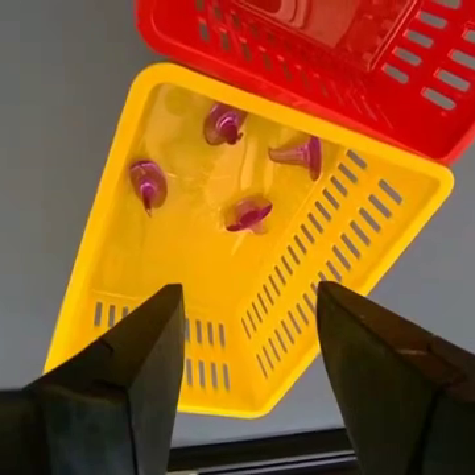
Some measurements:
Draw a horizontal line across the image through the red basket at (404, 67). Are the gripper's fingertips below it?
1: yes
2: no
1: yes

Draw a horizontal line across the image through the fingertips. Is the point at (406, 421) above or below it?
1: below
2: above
1: below

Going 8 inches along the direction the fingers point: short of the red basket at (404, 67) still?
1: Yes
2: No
2: No

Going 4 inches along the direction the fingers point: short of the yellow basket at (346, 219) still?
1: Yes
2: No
2: No

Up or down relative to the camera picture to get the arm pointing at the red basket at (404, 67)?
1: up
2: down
1: up

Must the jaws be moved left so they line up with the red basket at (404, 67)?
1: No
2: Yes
1: No

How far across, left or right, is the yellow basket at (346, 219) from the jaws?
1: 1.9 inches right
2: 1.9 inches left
1: 1.9 inches right

